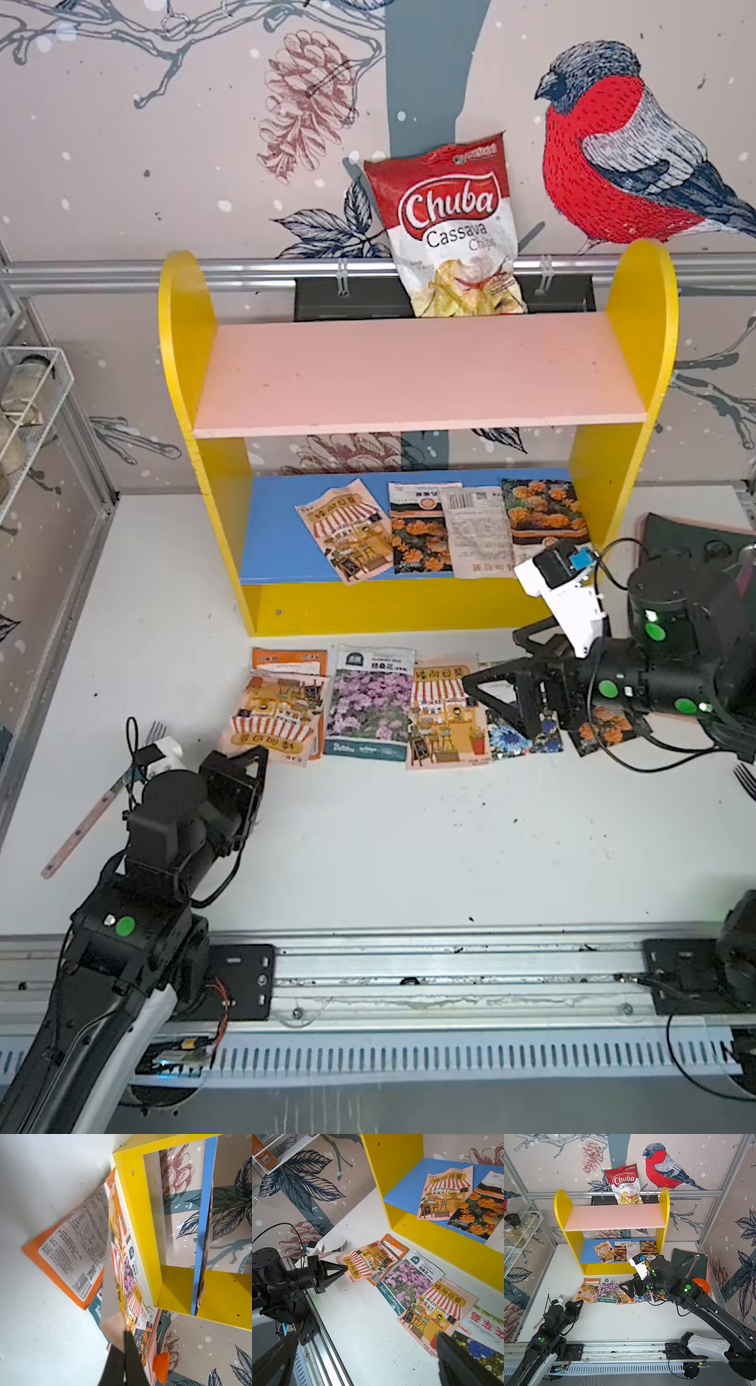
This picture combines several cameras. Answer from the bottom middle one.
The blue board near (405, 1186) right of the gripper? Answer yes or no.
yes

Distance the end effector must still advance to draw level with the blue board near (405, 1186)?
420 millimeters

